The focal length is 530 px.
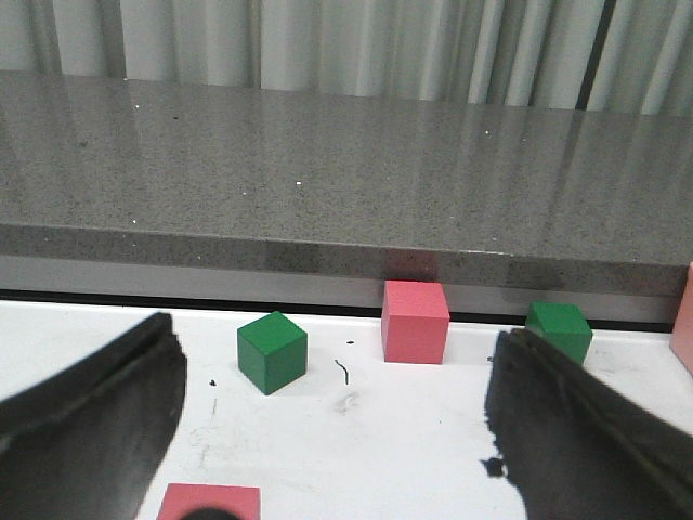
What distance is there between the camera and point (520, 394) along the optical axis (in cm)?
10.1

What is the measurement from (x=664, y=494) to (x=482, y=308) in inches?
21.94

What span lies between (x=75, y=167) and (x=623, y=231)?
689mm

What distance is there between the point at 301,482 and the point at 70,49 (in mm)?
1025

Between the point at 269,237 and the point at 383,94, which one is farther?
the point at 383,94

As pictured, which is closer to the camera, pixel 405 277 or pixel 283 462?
pixel 283 462

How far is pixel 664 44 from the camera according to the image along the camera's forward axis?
1.093 metres

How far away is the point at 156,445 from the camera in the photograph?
0.327 feet

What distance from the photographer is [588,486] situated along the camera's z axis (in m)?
0.080

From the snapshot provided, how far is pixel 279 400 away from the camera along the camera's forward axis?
49.5 centimetres

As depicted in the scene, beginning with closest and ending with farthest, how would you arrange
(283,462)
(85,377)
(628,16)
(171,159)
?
(85,377) → (283,462) → (171,159) → (628,16)

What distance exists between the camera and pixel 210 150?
78.4 centimetres

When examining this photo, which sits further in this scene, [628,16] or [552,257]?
[628,16]

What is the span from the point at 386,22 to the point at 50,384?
3.637ft

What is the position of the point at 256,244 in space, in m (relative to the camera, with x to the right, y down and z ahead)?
(-0.098, 0.009, 0.567)

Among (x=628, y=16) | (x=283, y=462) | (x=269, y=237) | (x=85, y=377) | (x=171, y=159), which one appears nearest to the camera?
(x=85, y=377)

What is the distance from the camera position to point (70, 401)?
0.074 metres

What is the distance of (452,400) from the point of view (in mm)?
508

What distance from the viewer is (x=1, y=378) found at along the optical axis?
0.496m

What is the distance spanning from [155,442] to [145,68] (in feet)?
3.771

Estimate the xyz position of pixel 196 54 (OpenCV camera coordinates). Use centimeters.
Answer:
(-31.5, -37.8, 111.4)

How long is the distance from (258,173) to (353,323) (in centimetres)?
25.2

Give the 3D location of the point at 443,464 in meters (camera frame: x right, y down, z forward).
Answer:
(0.080, 0.190, 0.446)
